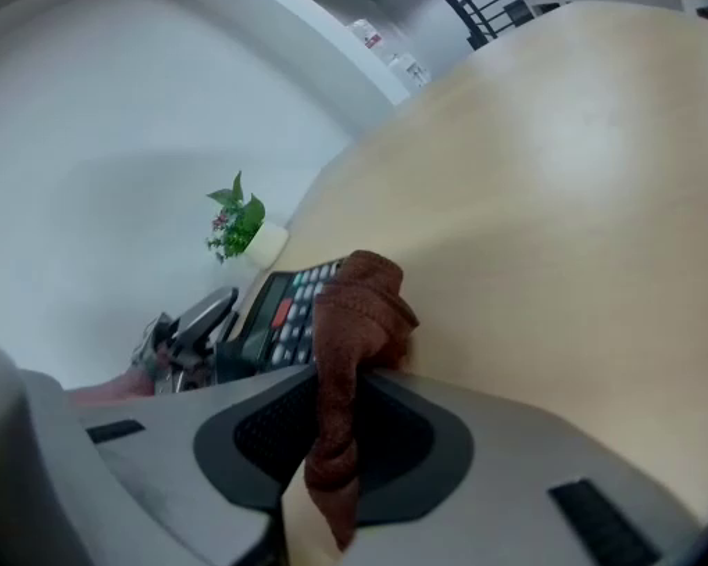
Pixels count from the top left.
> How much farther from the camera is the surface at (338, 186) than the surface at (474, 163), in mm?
283mm
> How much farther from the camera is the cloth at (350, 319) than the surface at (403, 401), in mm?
30mm
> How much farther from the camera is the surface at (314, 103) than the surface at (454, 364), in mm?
725mm
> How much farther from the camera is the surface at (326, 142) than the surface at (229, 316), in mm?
363mm
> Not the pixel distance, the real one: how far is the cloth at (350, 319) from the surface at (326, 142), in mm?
1020mm
